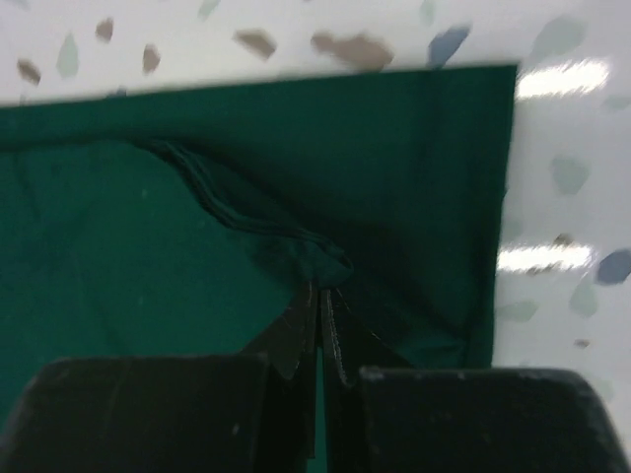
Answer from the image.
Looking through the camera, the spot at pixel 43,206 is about 21 cm away.
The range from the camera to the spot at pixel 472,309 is 16 cm.
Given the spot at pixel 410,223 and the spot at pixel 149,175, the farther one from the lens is the spot at pixel 149,175.
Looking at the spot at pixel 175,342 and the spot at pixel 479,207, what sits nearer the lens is the spot at pixel 479,207.
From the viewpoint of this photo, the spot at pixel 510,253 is 15 cm away.
